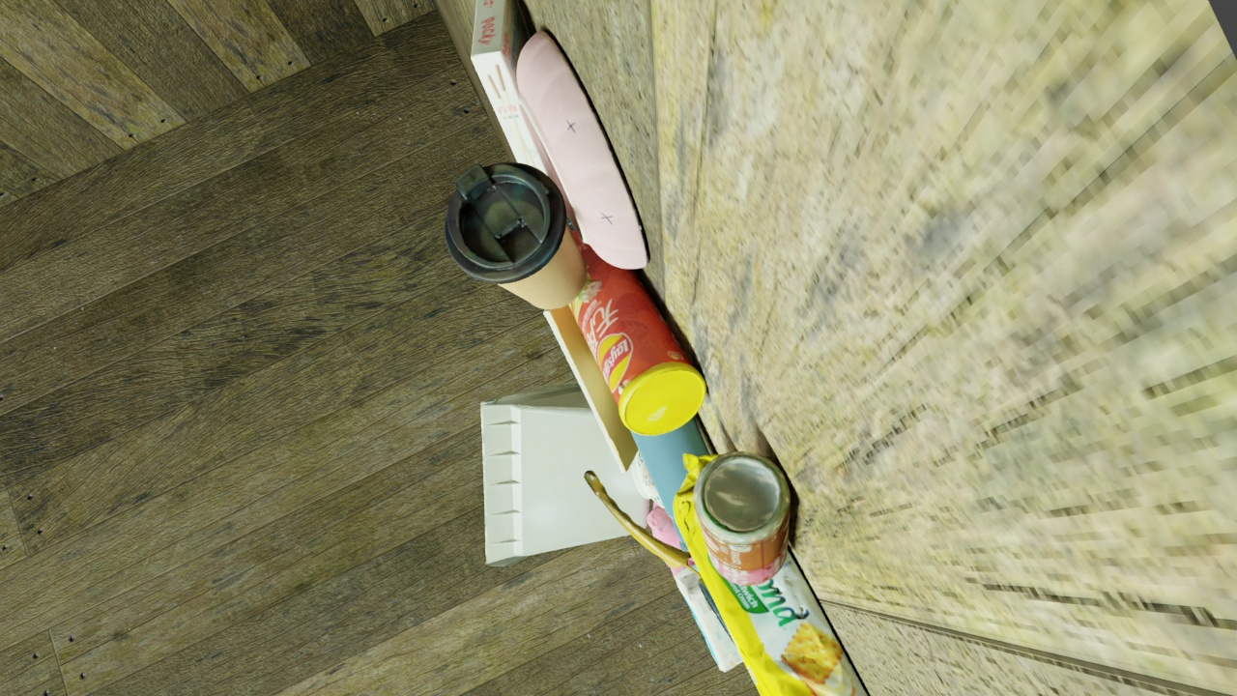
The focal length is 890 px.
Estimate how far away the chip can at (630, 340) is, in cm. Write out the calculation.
Edges: (579, 245), (691, 420)
Actual span across the line of sight ≈ 17.7 cm
Span in the image = sqrt((691 - 579)^2 + (420 - 245)^2) = 208 px
Depth = focal length * actual span / span in the image = 890 * 17.7 / 208 = 75.7 cm
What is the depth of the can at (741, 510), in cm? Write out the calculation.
Edges: (741, 452), (741, 585)
Actual span across the line of sight ≈ 8.8 cm
Span in the image = 585 - 452 = 133 px
Depth = focal length * actual span / span in the image = 890 * 8.8 / 133 = 58.9 cm
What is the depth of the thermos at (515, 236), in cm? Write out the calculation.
Edges: (529, 165), (530, 304)
Actual span across the line of sight ≈ 10.8 cm
Span in the image = sqrt((530 - 529)^2 + (304 - 165)^2) = 139 px
Depth = focal length * actual span / span in the image = 890 * 10.8 / 139 = 69.2 cm
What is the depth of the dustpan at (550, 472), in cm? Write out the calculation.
Edges: (562, 387), (562, 549)
Actual span across the line of sight ≈ 20.8 cm
Span in the image = 549 - 387 = 162 px
Depth = focal length * actual span / span in the image = 890 * 20.8 / 162 = 114.3 cm
